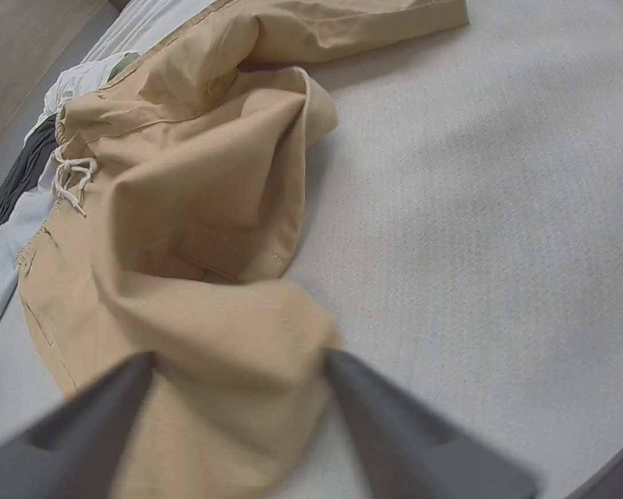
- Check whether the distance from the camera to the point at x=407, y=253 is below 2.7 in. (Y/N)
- N
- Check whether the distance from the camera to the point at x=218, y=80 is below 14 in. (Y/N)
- Y
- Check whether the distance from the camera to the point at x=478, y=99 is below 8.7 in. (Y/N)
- Y
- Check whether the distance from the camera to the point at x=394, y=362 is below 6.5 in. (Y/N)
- Y
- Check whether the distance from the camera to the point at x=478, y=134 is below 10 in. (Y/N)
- Y
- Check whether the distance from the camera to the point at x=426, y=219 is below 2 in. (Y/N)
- N
